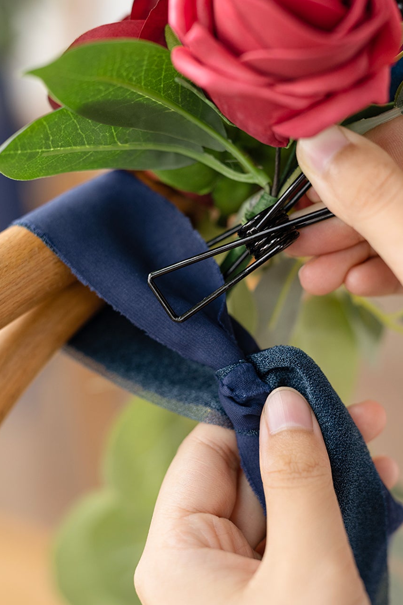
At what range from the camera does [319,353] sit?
376mm

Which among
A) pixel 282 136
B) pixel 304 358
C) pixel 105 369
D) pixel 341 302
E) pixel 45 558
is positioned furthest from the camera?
pixel 45 558

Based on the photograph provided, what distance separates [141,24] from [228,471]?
211 millimetres

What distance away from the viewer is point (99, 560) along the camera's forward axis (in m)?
0.47

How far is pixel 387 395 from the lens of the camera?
1.47ft

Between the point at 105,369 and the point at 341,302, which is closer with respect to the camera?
the point at 105,369

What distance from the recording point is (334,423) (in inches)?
10.5

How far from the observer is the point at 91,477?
920 mm

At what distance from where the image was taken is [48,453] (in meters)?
1.04

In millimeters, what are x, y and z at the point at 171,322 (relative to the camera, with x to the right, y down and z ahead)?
(-14, 10, 282)

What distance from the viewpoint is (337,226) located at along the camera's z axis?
324 millimetres

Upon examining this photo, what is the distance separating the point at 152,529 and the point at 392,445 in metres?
0.23

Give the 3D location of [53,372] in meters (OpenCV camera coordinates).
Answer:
(-0.25, 0.12, 0.99)

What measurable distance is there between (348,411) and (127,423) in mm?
189

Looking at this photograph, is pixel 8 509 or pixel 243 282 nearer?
pixel 243 282

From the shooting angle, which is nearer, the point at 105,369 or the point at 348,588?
the point at 348,588

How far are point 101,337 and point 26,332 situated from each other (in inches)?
2.0

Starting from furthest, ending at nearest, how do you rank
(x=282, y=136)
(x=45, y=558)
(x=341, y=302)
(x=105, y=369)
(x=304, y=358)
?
(x=45, y=558) → (x=341, y=302) → (x=105, y=369) → (x=304, y=358) → (x=282, y=136)

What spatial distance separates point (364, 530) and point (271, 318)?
0.41 feet

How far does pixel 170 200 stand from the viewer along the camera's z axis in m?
0.34

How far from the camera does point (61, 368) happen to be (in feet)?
3.11

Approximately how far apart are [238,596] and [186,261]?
141mm

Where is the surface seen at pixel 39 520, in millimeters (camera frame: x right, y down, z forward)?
(-266, 356, 958)
